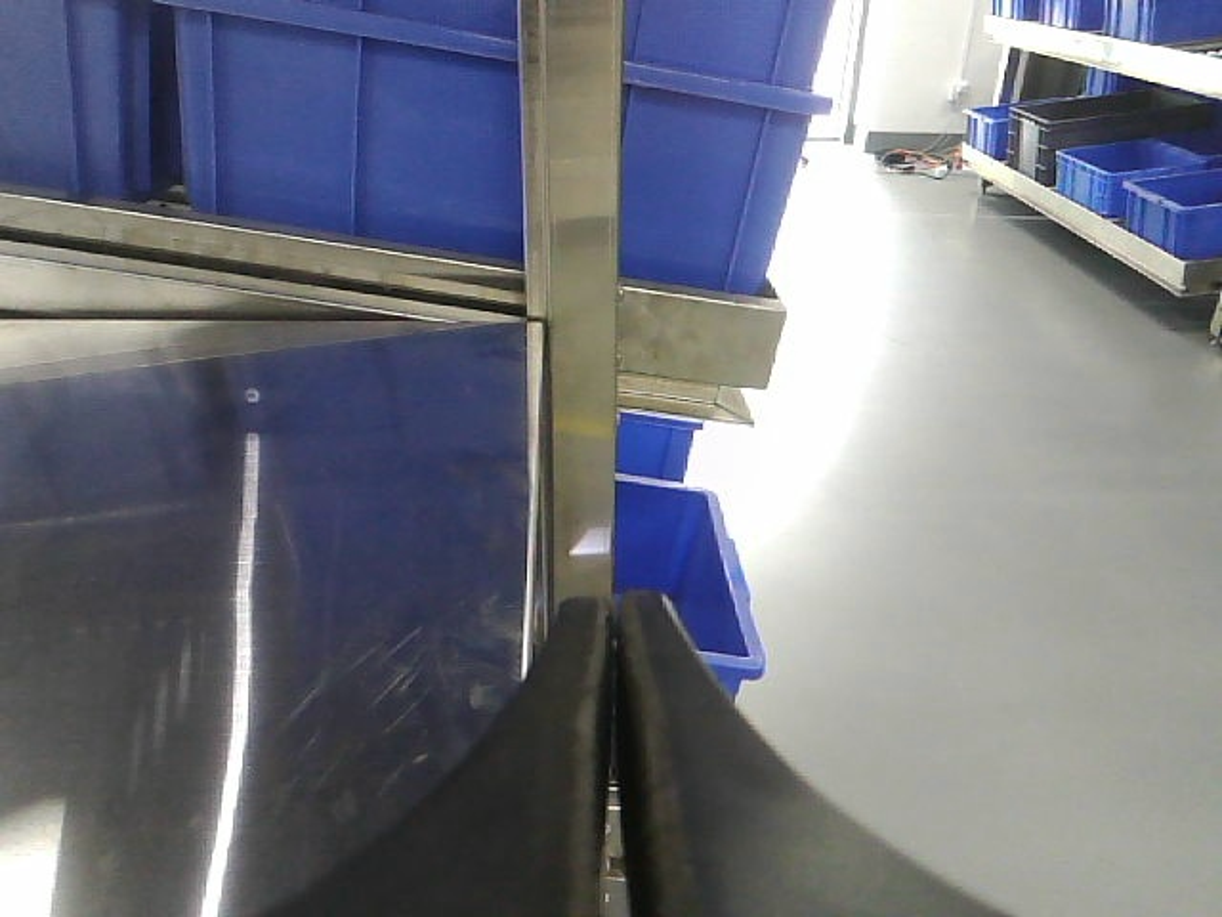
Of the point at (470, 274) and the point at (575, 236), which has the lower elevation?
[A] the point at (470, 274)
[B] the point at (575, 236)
A
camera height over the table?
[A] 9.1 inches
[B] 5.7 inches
A
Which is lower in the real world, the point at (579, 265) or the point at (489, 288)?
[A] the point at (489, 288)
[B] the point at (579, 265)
A
